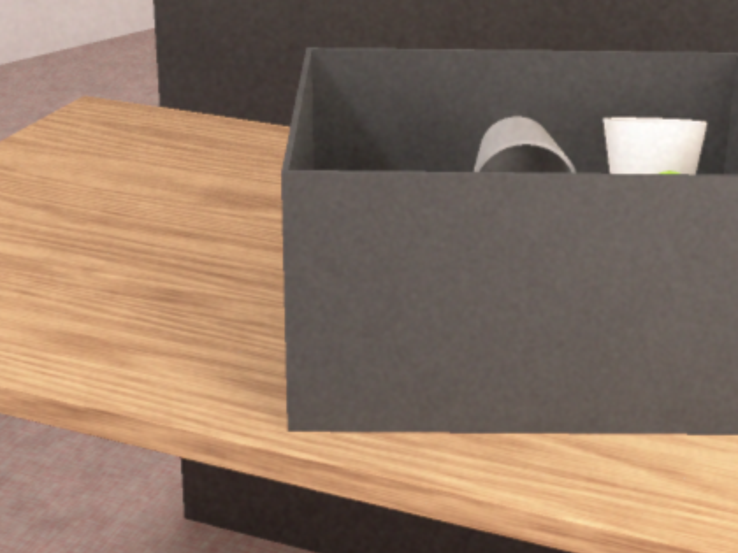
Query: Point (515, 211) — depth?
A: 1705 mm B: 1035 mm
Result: B
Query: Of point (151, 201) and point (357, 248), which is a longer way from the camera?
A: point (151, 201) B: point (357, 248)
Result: A
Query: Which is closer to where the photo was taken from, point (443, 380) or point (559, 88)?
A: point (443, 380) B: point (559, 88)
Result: A
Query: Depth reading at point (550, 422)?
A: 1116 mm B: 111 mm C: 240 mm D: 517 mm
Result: A
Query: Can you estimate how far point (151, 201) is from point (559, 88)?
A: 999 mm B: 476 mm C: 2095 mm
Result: B
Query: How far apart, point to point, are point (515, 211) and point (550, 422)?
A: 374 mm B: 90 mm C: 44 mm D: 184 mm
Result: D
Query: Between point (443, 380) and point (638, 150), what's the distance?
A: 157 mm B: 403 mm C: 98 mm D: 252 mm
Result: D
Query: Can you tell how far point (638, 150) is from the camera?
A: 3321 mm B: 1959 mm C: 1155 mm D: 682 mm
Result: C
